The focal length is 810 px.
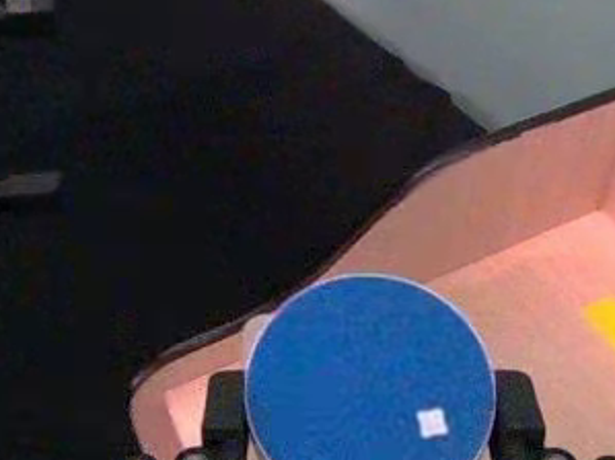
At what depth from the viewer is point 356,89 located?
0.492 metres

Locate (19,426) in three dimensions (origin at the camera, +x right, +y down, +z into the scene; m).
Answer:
(-0.119, 0.081, 0.348)

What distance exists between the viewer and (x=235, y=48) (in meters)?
0.527

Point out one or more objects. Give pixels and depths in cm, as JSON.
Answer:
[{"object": "blue-lidded jar", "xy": [369, 395], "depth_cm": 15.3}]

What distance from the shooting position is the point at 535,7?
388 millimetres

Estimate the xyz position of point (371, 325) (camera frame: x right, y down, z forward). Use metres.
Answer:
(0.012, 0.018, 0.158)

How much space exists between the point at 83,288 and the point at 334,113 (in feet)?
0.580

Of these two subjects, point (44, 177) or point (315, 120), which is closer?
point (44, 177)

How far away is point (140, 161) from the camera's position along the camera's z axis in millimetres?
456

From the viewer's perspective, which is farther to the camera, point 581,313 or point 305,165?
point 305,165

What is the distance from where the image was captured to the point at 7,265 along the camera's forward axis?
1.336 feet

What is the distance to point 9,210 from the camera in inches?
11.18

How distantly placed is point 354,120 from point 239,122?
6.8 centimetres

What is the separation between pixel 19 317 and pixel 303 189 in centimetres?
15.4

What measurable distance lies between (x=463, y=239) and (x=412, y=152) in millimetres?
185

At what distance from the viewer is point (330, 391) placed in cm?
15.3

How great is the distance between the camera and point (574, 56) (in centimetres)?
38.2

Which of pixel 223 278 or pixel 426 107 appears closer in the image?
pixel 223 278
